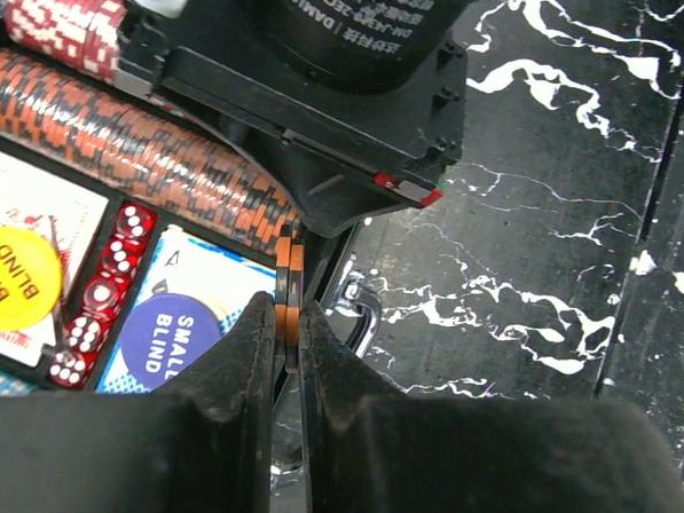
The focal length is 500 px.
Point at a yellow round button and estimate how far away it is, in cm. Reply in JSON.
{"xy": [8, 275], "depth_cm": 22.8}
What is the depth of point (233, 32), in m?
0.121
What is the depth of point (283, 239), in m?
0.141
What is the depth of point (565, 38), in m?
0.280
